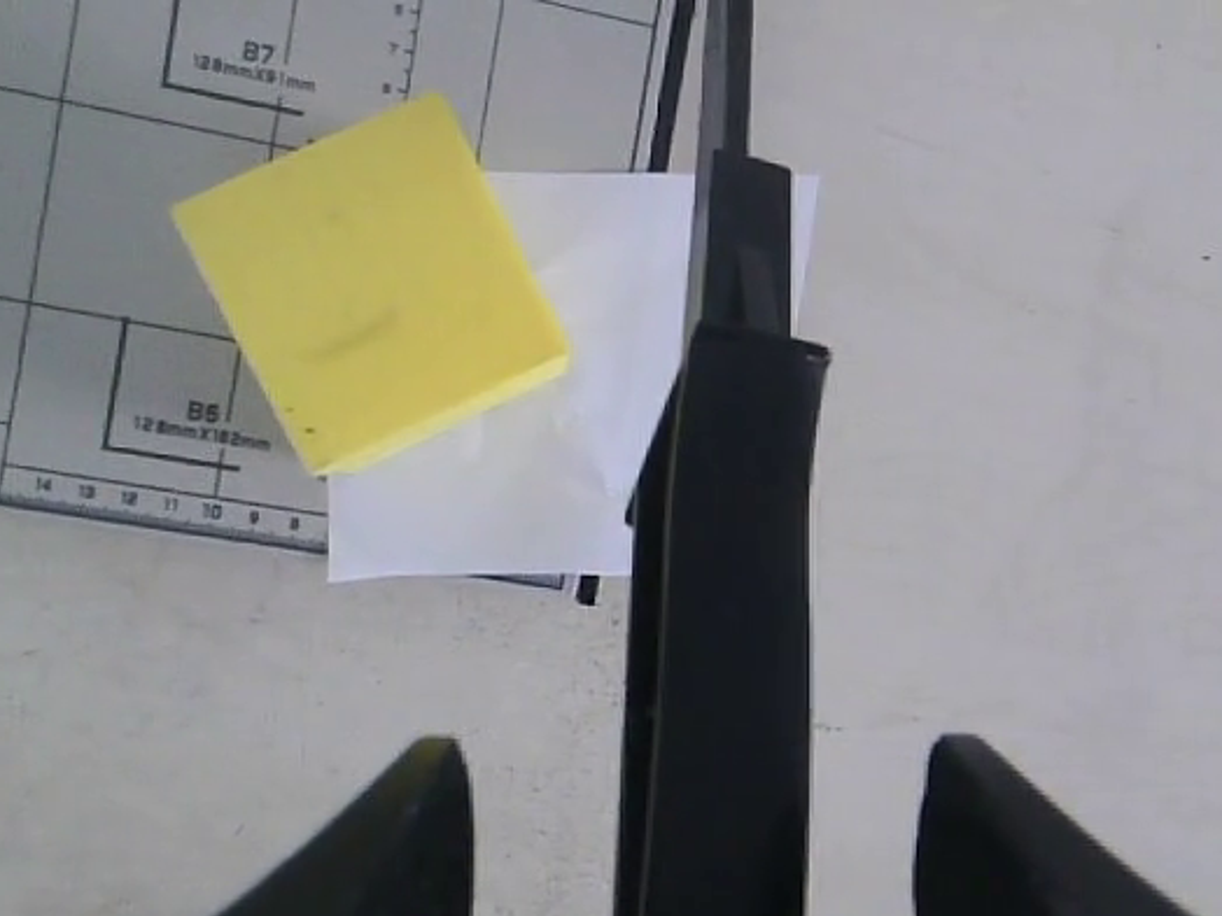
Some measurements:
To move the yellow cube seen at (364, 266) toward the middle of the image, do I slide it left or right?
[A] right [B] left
[A]
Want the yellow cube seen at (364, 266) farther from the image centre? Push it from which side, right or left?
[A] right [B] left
[A]
